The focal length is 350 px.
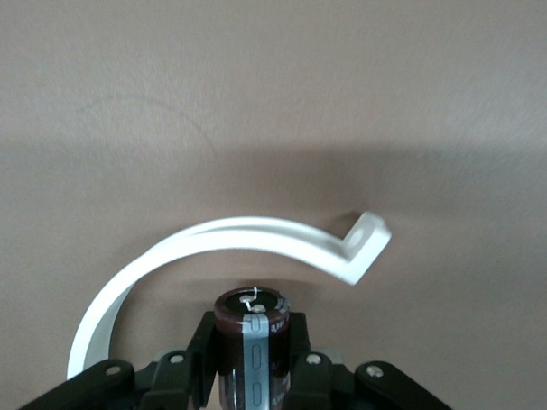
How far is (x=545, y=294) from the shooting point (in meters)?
0.166

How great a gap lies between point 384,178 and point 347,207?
0.069ft

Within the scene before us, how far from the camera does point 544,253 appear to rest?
163mm

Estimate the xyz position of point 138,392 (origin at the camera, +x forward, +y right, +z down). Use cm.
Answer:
(10.7, -4.2, 5.8)

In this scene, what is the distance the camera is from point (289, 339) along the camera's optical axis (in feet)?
0.459

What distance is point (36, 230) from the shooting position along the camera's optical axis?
0.542ft

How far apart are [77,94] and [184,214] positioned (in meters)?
0.071

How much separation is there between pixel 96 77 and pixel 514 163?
191 millimetres

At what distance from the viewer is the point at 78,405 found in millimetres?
93

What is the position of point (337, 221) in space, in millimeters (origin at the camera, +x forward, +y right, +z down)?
(162, 29, 8)

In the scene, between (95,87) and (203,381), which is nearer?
(203,381)

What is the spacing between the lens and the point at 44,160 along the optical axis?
16.0cm

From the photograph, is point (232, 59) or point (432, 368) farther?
point (432, 368)

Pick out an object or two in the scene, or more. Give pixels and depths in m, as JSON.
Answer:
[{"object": "dark electrolytic capacitor", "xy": [252, 349], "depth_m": 0.128}, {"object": "white curved strip", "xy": [254, 236], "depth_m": 0.139}]

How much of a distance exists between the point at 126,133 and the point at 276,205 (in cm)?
7.5

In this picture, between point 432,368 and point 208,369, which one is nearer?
point 208,369

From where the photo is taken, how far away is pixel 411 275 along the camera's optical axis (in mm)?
166

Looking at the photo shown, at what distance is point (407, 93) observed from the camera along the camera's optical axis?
15.3 centimetres
